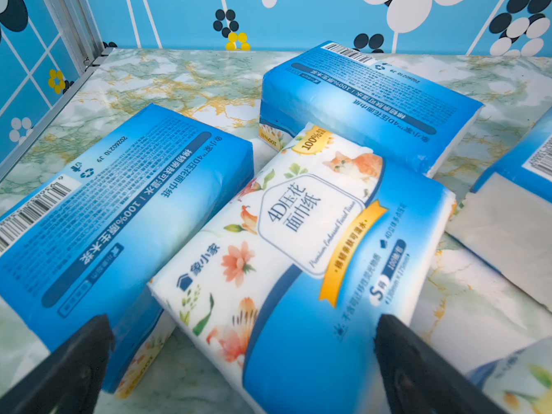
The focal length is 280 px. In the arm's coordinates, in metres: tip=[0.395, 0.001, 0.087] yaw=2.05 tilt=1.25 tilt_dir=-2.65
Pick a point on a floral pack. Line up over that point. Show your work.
Floral pack: at (310, 257)
Where the gripper would land: (237, 336)
Offset right in the picture ≈ 0.031 m
Offset up in the picture ≈ 0.028 m
Picture right, in the arm's axes = (cos(yaw), sin(yaw)) = (cos(2.05), sin(2.05)) = (-0.461, 0.887)
Picture up, in the arm's axes = (-sin(yaw), cos(yaw)) = (-0.887, -0.461)
Move = offset right · picture right + offset up · picture up = 0.031 · (-0.461, 0.887) + 0.028 · (-0.887, -0.461) = (-0.039, 0.015) m
New position = tip + move = (0.395, 0.001) + (-0.039, 0.015) = (0.356, 0.016) m
Distance to move = √((-0.039)² + 0.015²) = 0.042 m
Already lined up (within 0.02 m)? 0.042 ≥ 0.02, so no
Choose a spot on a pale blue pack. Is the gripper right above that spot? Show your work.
Pale blue pack: at (71, 254)
Where the gripper would land: (237, 336)
Offset right in the picture ≈ -0.074 m
Offset up in the picture ≈ 0.032 m
Picture right, in the arm's axes = (cos(yaw), sin(yaw)) = (cos(2.05), sin(2.05)) = (-0.461, 0.887)
Picture up, in the arm's axes = (-sin(yaw), cos(yaw)) = (-0.887, -0.461)
Move = offset right · picture right + offset up · picture up = -0.074 · (-0.461, 0.887) + 0.032 · (-0.887, -0.461) = (0.006, -0.080) m
New position = tip + move = (0.395, 0.001) + (0.006, -0.080) = (0.401, -0.079) m
Distance to move = √(0.006² + (-0.080)²) = 0.080 m
Lined up (within 0.02 m)? 0.080 ≥ 0.02, so no
